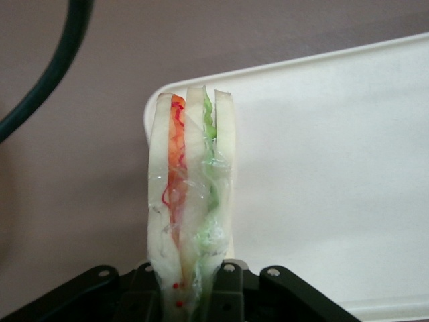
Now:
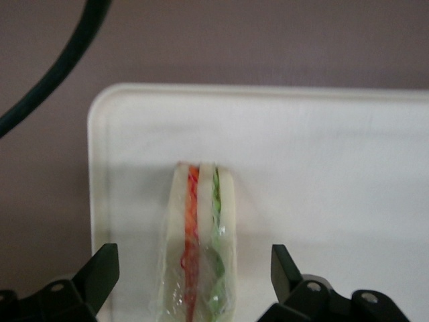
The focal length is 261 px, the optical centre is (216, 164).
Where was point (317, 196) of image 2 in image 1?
[359, 146]
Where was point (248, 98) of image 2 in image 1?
[281, 72]
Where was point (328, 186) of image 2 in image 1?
[367, 134]
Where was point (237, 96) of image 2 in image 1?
[272, 72]
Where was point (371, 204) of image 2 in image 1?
[409, 143]
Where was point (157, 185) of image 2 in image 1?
hidden
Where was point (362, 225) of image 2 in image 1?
[404, 163]
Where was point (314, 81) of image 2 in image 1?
[339, 43]
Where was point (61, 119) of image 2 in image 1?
[120, 125]
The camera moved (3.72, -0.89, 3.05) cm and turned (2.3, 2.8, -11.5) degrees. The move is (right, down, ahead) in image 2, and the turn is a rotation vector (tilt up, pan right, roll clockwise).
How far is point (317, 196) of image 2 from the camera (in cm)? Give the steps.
Match in image 1: (359, 146)
Lens distortion: small
Without the rotation = (359, 146) rotated by (-2.3, -2.8, 11.5) degrees = (343, 184)
Shift in x = 343 − 317 = 26 px
Pixels from centre = 343 − 216 = 127 px
Depth = (focal length × move right − pixels from centre × move ahead) ÷ shift = (261 × 3.72 − 127 × 3.05) ÷ 26 = (970.92 − 387.35) ÷ 26 = 583.57 ÷ 26 = 22.4 cm
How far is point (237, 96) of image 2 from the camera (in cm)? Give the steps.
Match in image 1: (272, 72)
Lens distortion: small
Without the rotation = (272, 72) rotated by (-2.3, -2.8, 11.5) degrees = (274, 96)
Shift in x = 274 − 237 = 37 px
Pixels from centre = 274 − 216 = 58 px
Depth = (focal length × move right − pixels from centre × move ahead) ÷ shift = (261 × 3.72 − 58 × 3.05) ÷ 37 = (970.92 − 176.9) ÷ 37 = 794.02 ÷ 37 = 21.5 cm
